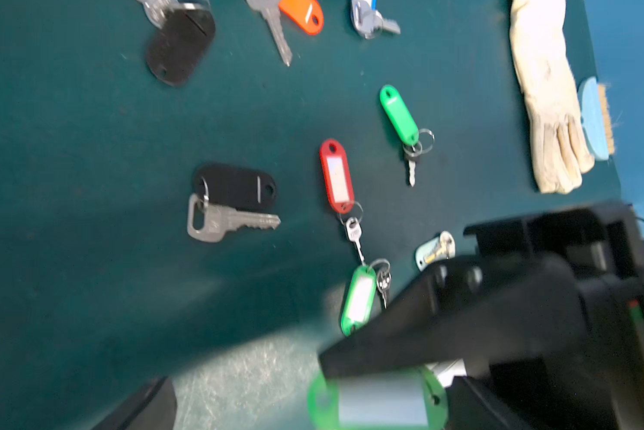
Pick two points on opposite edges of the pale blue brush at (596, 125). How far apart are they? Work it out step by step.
Real size ≈ 11.8 cm
Edge pixels: (588, 78), (602, 160)
Apparent size = √((602 - 588)² + (160 - 78)²) = 83 px
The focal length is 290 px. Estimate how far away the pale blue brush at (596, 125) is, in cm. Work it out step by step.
Depth = focal length · real size / apparent size = 290 · 11.8 / 83 = 41.2 cm
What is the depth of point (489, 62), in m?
0.308
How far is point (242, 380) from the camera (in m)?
0.160
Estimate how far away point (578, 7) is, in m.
0.453
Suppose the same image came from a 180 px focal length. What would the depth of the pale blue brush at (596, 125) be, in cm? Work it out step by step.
Depth = focal length · real size / apparent size = 180 · 11.8 / 83 = 25.6 cm
